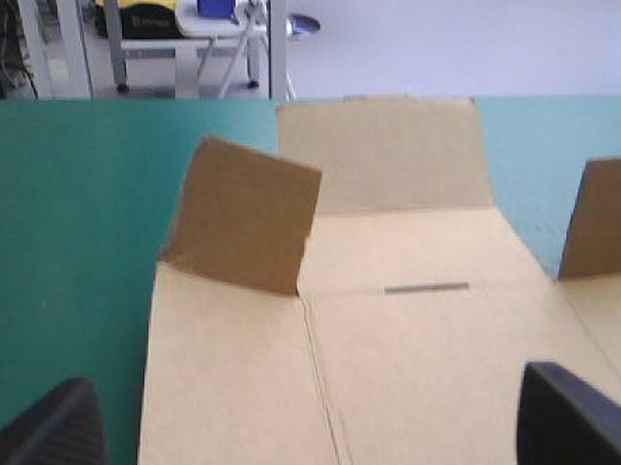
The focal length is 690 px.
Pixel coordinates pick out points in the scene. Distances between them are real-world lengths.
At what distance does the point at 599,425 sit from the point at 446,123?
53.6cm

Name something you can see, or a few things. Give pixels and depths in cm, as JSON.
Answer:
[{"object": "box", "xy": [421, 359], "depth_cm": 42.2}]

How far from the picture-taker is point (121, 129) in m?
0.695

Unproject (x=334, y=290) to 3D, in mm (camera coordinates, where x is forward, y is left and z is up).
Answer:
(478, -16, -40)

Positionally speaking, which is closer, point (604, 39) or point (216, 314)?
point (216, 314)

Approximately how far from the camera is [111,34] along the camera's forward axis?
267.7 cm

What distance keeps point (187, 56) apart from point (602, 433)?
2.948m

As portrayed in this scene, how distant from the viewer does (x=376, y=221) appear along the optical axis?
1.820 ft

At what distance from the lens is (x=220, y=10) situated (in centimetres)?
233.3

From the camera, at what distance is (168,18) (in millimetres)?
2589

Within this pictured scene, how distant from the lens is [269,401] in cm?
39.0

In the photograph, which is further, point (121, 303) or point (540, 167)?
point (540, 167)

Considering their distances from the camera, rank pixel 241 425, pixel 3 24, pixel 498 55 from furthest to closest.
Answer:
pixel 498 55
pixel 3 24
pixel 241 425

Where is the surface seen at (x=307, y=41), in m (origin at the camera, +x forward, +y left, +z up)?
(3.110, 0.013, 0.856)

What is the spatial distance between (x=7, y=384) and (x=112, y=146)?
31.3cm

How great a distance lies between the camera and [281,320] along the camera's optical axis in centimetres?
44.9

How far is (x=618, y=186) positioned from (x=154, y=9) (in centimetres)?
238.8

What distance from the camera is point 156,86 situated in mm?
2775
